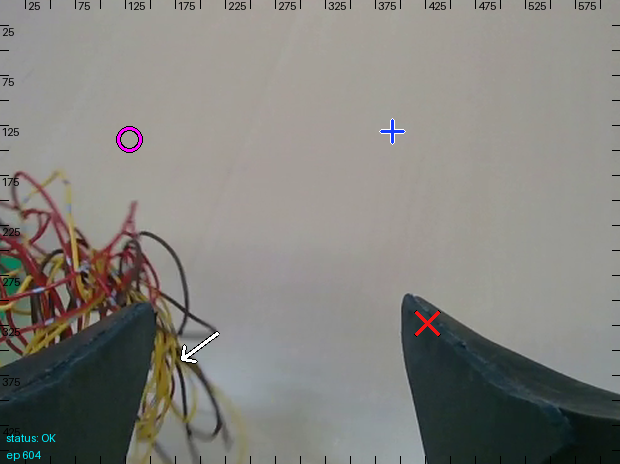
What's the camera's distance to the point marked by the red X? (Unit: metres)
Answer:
about 0.124 m
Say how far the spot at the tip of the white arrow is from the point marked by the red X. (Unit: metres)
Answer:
about 0.246 m
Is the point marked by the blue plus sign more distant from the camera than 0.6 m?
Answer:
no
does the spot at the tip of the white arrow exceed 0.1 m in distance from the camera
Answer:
yes
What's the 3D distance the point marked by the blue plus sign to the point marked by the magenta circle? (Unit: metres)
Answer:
about 0.241 m
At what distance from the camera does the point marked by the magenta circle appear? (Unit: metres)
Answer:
about 0.457 m
